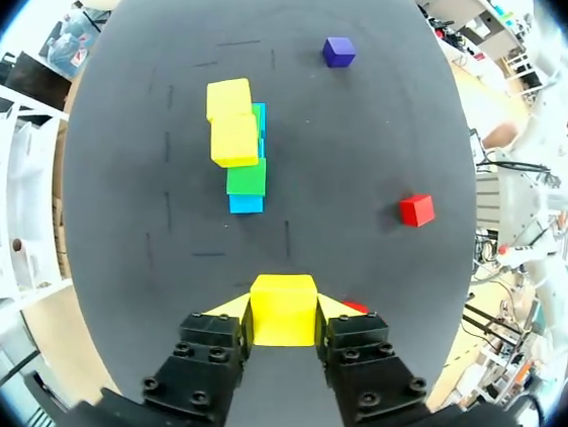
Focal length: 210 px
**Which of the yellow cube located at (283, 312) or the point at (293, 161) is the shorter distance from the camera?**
The yellow cube located at (283, 312) is closer.

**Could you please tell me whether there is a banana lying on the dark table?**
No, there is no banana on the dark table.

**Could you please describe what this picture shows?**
A black gripper with yellow fingertips holds a yellow cube over a dark table, where yellow, green and blue blocks are grouped together and a purple block and red blocks lie apart.

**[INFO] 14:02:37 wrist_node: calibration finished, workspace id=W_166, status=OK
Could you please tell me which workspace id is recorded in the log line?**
The workspace id recorded in the log line is W_166.

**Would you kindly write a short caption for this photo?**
A robotic gripper at work above a dark tabletop with colourful blocks.

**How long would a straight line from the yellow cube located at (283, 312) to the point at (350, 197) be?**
approx 16.7 cm

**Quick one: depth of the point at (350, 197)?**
Somewhere near 23.1 cm.

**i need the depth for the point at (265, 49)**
21.4 cm or so.

